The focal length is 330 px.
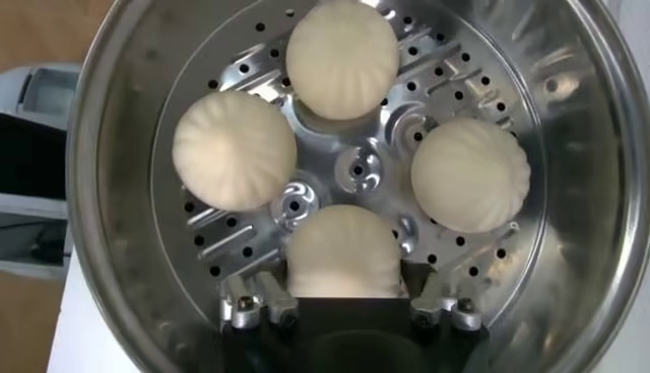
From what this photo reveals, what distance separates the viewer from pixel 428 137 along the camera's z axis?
0.721ft

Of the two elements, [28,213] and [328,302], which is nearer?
[328,302]

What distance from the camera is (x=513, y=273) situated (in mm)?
233

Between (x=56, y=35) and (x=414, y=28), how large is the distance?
54.91 inches

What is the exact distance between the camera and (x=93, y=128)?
6.50 inches

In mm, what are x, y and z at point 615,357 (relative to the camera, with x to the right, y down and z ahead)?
(313, 185, 361)

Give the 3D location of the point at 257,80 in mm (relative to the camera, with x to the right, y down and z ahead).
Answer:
(-51, -77, 237)

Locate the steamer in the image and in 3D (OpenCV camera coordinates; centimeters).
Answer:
[609, 203], at (15.7, 0.9, 18.4)

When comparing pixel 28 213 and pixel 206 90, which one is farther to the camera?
pixel 28 213

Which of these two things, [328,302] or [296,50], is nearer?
[328,302]

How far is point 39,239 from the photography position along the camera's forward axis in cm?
83.4

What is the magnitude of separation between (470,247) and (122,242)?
8.61 inches

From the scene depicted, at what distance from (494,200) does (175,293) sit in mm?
206

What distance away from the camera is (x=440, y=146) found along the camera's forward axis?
0.210 m

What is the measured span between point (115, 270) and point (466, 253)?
0.214 m

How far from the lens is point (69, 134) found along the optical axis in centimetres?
15.8

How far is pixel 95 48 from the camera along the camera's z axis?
6.29 inches

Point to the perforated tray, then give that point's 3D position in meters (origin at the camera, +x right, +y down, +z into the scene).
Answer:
[355,167], at (0.019, -0.014, 0.236)

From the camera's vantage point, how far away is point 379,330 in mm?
142
